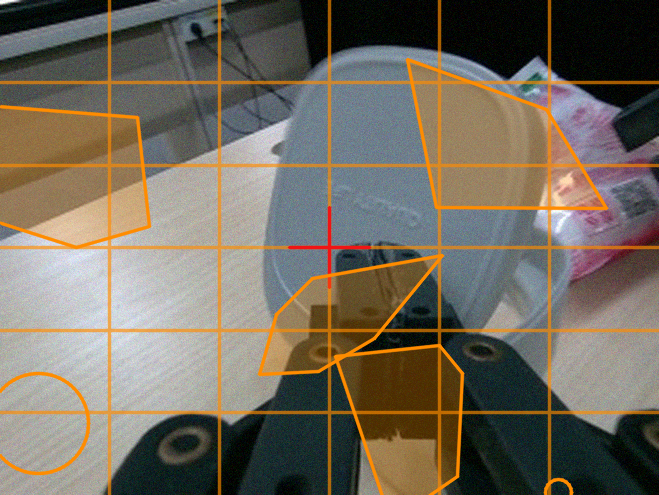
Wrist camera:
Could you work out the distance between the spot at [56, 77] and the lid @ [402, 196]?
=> I get 1518 mm.
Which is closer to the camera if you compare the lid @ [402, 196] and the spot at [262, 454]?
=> The spot at [262, 454] is in front.
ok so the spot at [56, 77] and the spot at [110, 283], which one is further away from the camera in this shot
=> That's the spot at [56, 77].
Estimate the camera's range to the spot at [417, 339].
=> 78 mm from the camera.
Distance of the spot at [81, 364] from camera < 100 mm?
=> Nope
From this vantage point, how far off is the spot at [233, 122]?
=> Estimated at 1679 mm.
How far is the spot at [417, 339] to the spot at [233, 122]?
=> That's roughly 1712 mm.
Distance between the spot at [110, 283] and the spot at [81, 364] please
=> About 81 mm apart.
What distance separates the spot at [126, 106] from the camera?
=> Roughly 1462 mm from the viewpoint.
